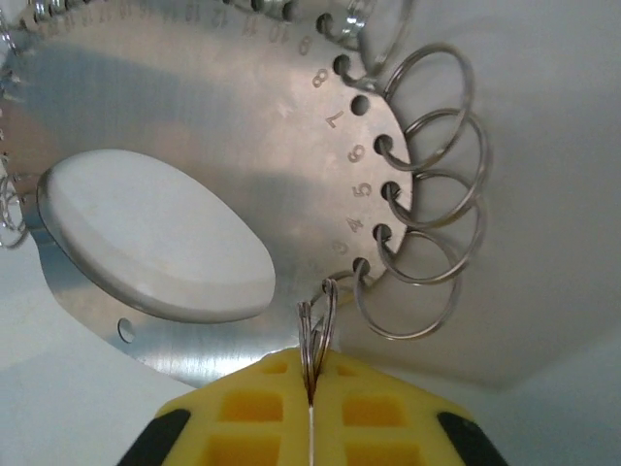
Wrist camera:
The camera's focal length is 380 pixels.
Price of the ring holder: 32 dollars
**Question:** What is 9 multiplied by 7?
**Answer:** Nine multiplied by seven is 63.

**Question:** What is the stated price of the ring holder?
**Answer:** 32 dollars

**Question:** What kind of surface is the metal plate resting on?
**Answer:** A plain, pale surface

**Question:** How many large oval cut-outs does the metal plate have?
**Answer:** The plate has one large oval cut-out.

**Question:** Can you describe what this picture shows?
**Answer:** A yellow gripper holds metal rings beside a silvery plate with numbered holes, many of them with metal rings threaded through.

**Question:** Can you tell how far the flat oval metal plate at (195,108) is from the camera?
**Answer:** ~10.6 centimetres

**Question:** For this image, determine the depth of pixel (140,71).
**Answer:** ~11.5 centimetres

